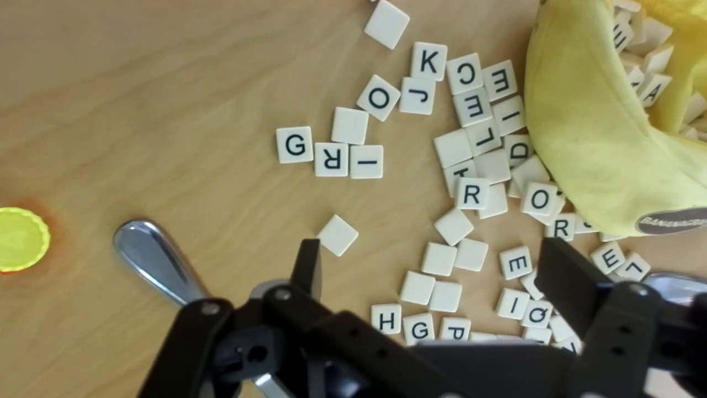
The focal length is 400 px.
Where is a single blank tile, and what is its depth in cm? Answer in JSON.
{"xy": [338, 235], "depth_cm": 24.2}
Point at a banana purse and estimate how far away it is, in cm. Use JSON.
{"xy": [574, 121], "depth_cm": 21.2}
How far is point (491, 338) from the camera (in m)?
0.273
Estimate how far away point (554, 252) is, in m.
0.147
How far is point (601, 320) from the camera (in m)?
0.094
